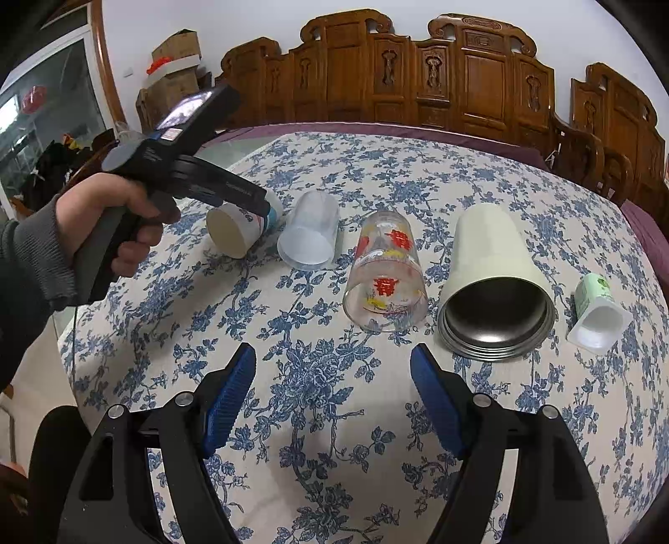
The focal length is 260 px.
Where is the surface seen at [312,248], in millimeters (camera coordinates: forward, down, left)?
(267, -35, 21)

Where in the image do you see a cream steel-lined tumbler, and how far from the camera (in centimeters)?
[496,285], 18.4 centimeters

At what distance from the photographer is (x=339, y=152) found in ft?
1.694

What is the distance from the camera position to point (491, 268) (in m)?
0.139

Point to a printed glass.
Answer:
(387,272)

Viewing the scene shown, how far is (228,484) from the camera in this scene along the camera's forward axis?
0.451ft

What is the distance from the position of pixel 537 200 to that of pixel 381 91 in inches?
41.21

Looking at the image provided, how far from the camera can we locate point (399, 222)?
0.234 meters

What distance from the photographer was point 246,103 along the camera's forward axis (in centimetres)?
136.0

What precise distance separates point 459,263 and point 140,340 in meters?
0.337

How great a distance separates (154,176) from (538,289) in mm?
295

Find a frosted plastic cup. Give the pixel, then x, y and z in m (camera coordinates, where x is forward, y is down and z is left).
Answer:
(310, 239), at (0.265, -0.045, 0.024)

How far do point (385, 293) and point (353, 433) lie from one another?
0.423ft

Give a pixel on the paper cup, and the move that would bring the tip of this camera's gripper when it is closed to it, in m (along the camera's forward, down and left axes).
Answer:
(236, 230), offset (0.146, -0.095, 0.110)

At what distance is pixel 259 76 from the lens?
47.55 inches

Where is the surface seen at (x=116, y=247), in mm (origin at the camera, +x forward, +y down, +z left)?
(150, -27, 172)

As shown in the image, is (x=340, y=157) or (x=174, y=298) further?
(x=340, y=157)

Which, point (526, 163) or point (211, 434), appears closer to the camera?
point (211, 434)

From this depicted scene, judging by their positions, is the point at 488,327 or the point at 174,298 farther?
the point at 174,298

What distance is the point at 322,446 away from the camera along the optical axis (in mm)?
158

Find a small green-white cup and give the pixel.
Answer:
(598,312)

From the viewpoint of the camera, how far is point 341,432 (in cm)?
16.4
